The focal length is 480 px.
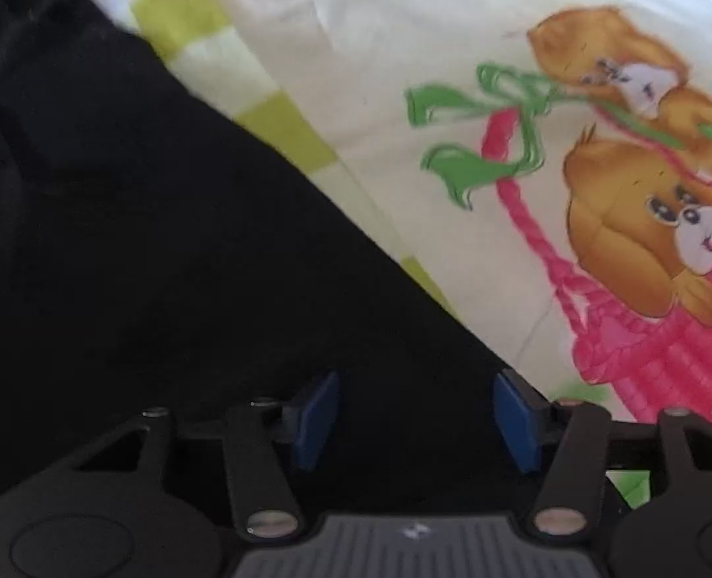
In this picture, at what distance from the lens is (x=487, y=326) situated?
6.85 inches

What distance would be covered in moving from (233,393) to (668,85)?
13.94 inches

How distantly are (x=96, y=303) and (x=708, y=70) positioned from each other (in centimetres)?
48.2

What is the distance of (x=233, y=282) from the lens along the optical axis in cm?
15.7

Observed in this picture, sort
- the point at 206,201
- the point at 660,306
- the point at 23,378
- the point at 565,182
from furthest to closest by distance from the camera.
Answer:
the point at 565,182 → the point at 660,306 → the point at 206,201 → the point at 23,378

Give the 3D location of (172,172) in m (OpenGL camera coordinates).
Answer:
(-0.068, 0.042, -0.168)

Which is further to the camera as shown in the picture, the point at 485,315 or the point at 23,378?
the point at 485,315

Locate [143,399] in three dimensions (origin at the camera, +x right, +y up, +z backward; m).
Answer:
(-0.059, -0.031, -0.125)

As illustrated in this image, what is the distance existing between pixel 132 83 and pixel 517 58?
0.219m

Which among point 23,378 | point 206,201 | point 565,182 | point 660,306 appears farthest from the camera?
point 565,182

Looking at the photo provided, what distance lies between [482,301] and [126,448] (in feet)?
0.448

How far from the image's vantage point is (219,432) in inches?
3.38

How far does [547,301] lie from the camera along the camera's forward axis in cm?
18.3

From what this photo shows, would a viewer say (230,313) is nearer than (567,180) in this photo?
Yes

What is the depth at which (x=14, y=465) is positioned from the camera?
110 mm

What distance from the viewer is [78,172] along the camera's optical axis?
6.39 inches

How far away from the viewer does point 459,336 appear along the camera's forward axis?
15.7 centimetres

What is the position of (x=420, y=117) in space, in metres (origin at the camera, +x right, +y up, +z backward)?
(0.029, 0.080, -0.220)

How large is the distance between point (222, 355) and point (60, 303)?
0.198 feet

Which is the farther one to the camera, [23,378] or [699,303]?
[699,303]

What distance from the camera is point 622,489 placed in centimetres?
13.0

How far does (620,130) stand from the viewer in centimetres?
24.8

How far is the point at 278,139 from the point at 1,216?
0.393ft
